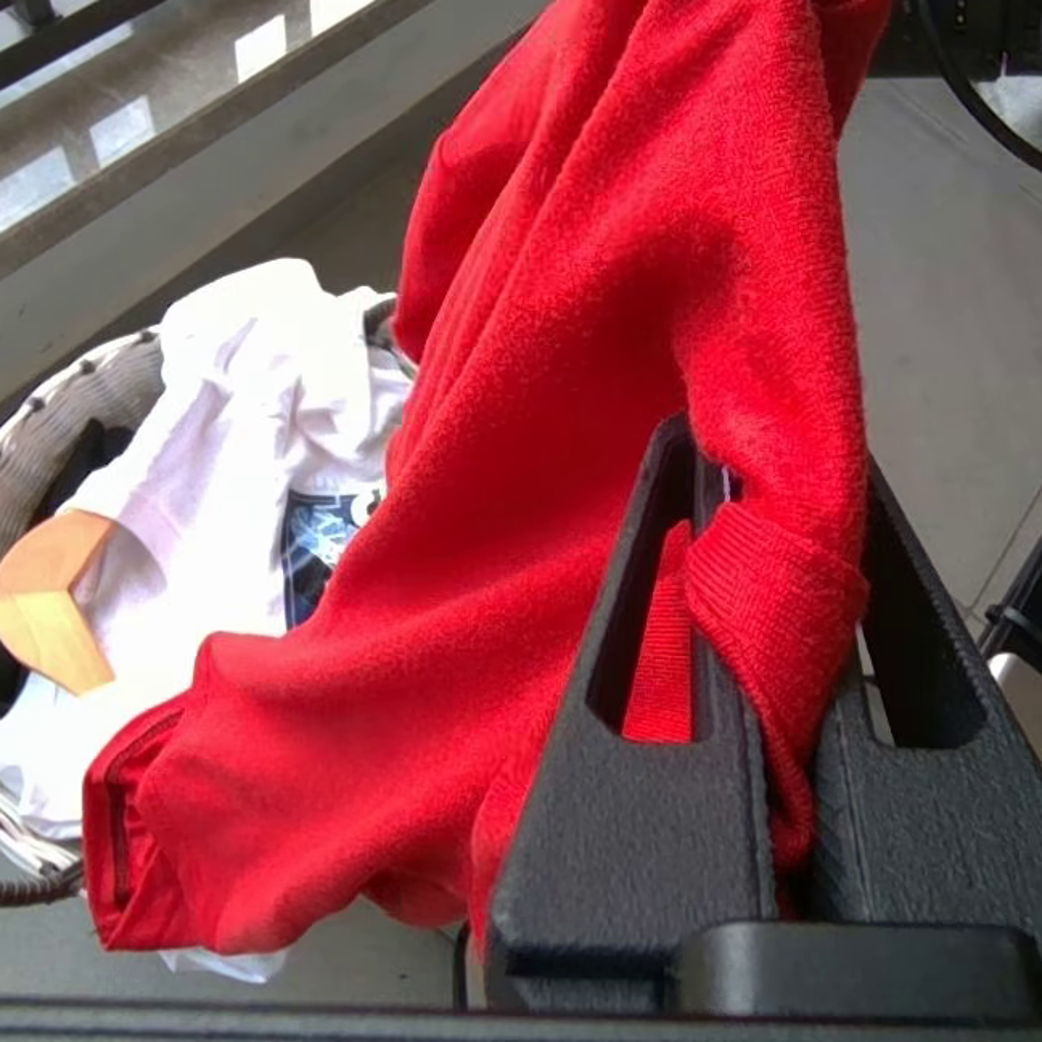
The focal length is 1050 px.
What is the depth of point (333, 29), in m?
0.944
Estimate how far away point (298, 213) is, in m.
1.134
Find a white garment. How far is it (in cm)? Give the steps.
Location: (277, 412)
Endpoints: (77, 494), (285, 603)
Size in pixels = sqrt((285 - 77)**2 + (603 - 494)**2) = 235 px
True size ~ 14.8 cm
Distance from the camera = focal length * true size / size in pixels = 1050 * 14.8 / 235 = 66.1 cm
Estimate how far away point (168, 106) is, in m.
0.860
